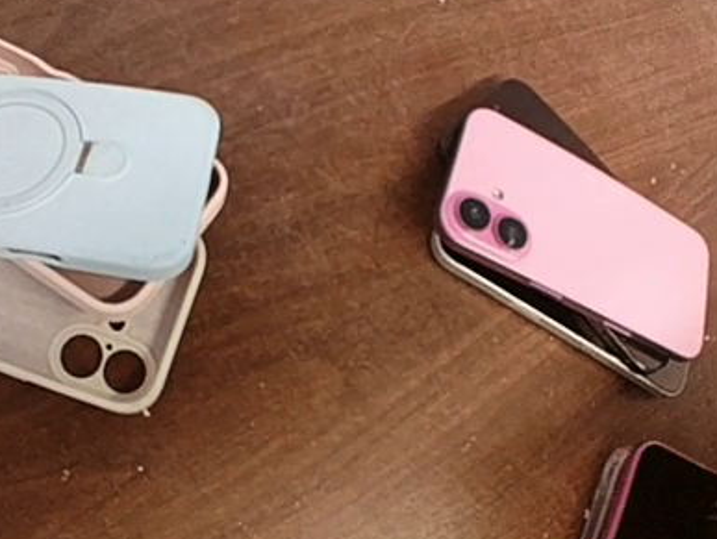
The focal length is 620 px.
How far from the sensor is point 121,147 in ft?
0.675

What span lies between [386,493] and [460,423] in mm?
43

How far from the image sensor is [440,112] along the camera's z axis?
0.949 feet

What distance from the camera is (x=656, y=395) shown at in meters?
0.276

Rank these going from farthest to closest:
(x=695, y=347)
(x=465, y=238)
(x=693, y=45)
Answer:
(x=693, y=45), (x=695, y=347), (x=465, y=238)

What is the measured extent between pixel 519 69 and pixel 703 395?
19.6 cm

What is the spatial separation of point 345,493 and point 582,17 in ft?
0.977

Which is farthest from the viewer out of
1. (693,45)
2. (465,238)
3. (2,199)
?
(693,45)

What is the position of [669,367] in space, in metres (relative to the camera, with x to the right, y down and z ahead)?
(0.151, 0.045, 0.275)

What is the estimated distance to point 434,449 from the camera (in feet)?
0.800

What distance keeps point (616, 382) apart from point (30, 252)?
0.833ft

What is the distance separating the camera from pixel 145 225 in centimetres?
19.6

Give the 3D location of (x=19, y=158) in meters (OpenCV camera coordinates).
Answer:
(-0.117, -0.041, 0.193)

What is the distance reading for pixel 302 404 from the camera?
235mm

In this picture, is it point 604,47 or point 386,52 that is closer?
point 386,52

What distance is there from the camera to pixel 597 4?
348 millimetres

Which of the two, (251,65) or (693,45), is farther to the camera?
(693,45)

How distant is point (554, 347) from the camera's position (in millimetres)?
272

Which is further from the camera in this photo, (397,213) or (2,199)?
(397,213)

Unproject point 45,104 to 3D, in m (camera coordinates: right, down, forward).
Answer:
(-0.114, -0.063, 0.205)

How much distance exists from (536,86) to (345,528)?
9.29 inches

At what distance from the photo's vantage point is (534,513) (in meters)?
0.248

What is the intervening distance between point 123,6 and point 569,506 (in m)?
0.306
